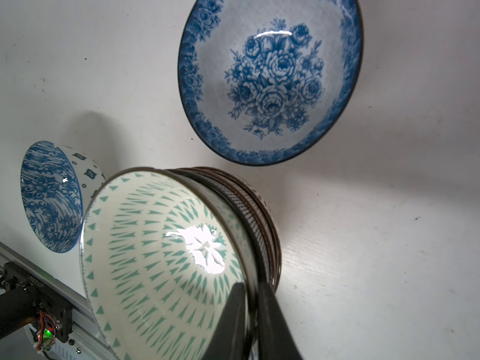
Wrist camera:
Question: How far does the arm still need to advance before the fingertips are even with the blue-and-white rose-patterned ceramic bowl @ <270, 64>?
(1) 72 mm
(2) 121 mm
Answer: 2

Question: need to line up on the blue-and-white rose-patterned ceramic bowl @ <270, 64>, how much each way
(1) right by 17 mm, then down by 92 mm
(2) right by 17 mm, then up by 92 mm
Answer: 2

